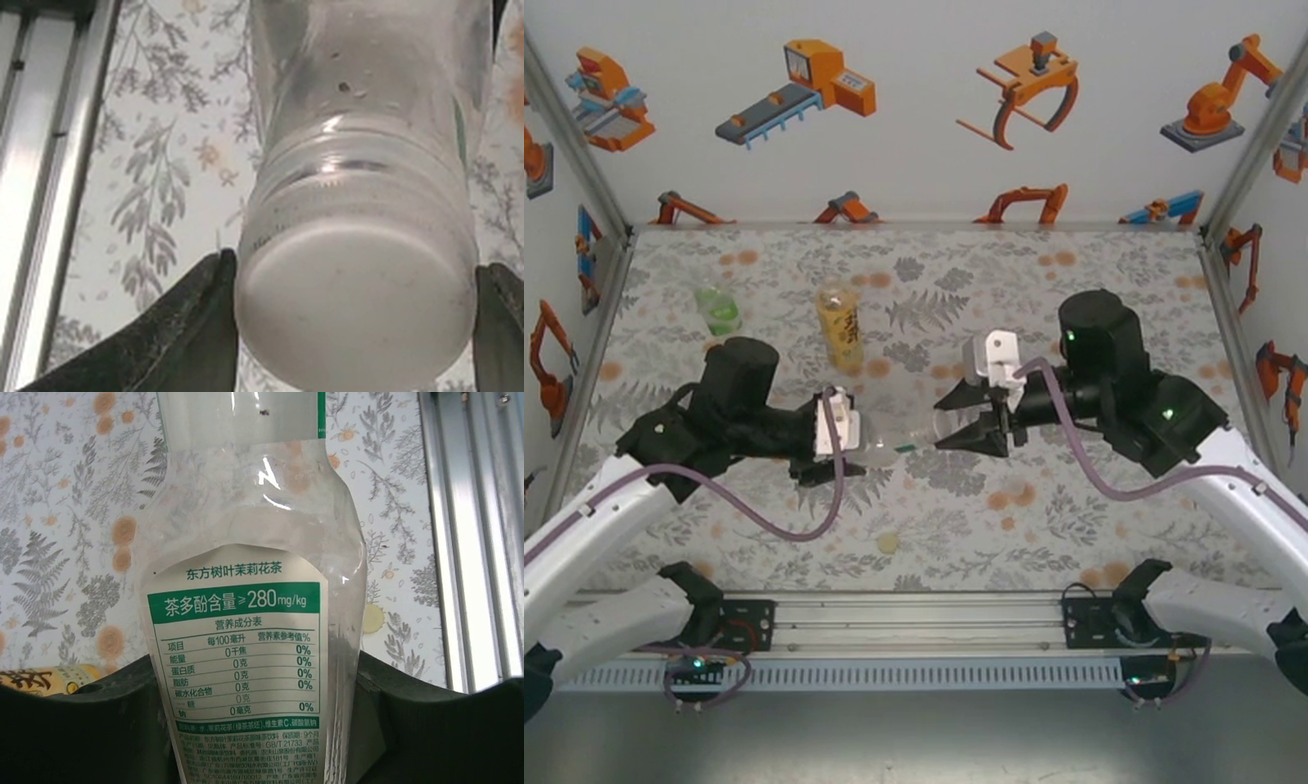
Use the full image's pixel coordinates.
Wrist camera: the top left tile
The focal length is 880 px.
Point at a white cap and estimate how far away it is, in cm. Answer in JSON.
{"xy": [355, 288], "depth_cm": 13.5}
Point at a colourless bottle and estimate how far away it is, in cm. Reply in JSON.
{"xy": [366, 83], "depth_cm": 16.6}
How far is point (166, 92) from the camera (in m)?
0.49
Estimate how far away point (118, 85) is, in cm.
48.7
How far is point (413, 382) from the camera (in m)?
0.15
